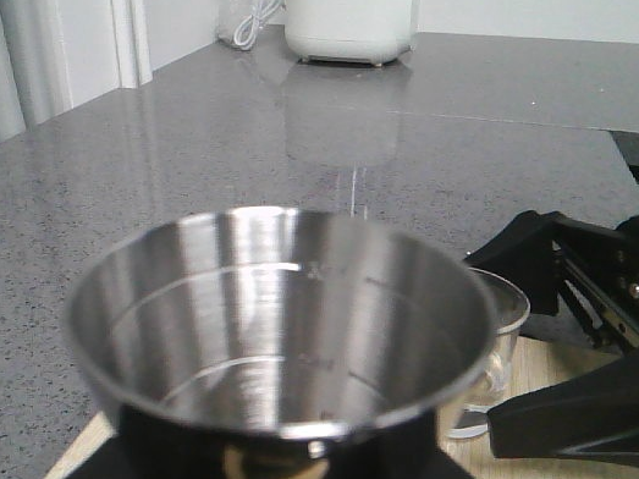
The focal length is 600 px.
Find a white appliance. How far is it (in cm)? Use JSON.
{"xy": [351, 14], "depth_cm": 94.4}
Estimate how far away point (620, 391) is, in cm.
21.2
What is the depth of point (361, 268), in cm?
12.5
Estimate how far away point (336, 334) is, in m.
0.130
